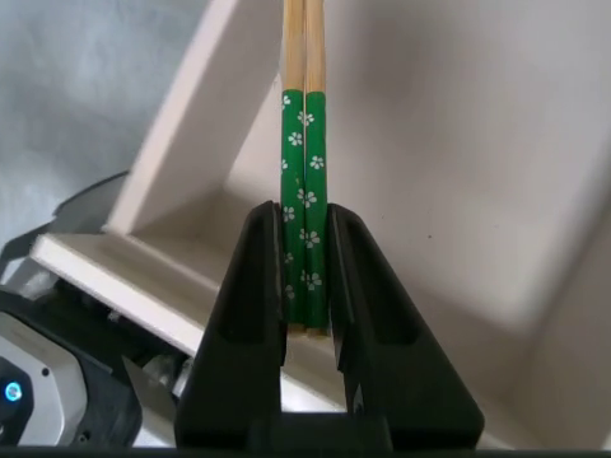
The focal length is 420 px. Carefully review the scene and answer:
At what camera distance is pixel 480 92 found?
0.390 m

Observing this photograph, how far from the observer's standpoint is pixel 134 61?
85.0 cm

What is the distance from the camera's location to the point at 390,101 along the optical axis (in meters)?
0.400

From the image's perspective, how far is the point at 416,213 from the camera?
39.5 cm

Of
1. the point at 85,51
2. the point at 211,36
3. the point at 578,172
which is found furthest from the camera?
the point at 85,51

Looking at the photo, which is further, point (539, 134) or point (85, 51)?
point (85, 51)

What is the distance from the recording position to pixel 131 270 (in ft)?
0.892

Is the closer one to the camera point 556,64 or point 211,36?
point 211,36

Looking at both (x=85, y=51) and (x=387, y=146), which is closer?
(x=387, y=146)

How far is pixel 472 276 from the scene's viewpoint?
1.274 ft

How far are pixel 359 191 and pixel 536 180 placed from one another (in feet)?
0.503

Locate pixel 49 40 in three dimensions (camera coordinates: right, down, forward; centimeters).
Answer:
(-57.3, -42.3, 87.6)

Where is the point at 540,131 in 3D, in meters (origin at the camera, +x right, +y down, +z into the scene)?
(0.206, -0.086, 0.382)

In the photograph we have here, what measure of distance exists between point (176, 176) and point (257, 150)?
0.121m

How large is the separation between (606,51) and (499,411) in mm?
319

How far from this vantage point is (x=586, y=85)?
0.379 m

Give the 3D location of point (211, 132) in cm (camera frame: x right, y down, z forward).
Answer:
(-7.8, -8.0, 33.8)

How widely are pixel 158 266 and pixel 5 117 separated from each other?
2.882 feet

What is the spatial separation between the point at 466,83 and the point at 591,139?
0.115m

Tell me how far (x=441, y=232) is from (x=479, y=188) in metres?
0.051

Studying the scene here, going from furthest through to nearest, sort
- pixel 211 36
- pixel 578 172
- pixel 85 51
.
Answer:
1. pixel 85 51
2. pixel 578 172
3. pixel 211 36

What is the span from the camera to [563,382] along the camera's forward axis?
0.987 feet

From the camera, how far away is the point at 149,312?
0.254 metres
